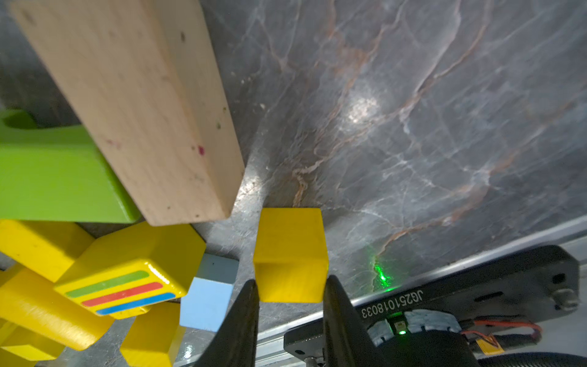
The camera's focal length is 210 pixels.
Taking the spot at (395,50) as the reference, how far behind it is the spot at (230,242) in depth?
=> ~5 centimeters
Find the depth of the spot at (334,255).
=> ~13 centimeters
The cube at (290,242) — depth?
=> ~9 centimeters
